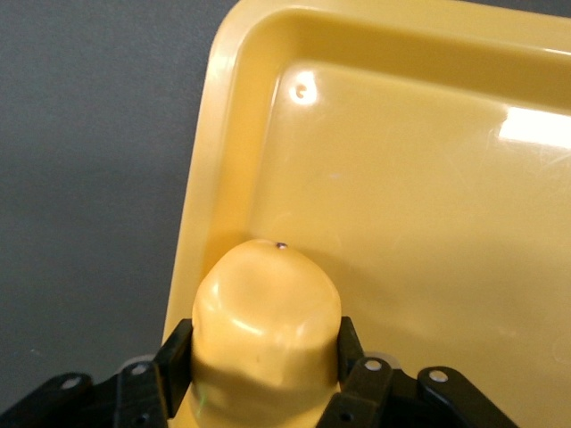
Pixel x=519, y=356 sits 17.3 cm from the camera.
Pixel x=490, y=133 appears at a camera distance of 16.1 cm.
Comparing pixel x=25, y=370 with pixel x=277, y=153, the nearer to the camera is pixel x=277, y=153.
Pixel x=328, y=363 lies at roughly 13.8 cm from the camera.
In this image, the depth of pixel x=491, y=371 is roughly 17.7 cm.
The camera's distance to pixel x=136, y=323 comes out to 20.8 cm.
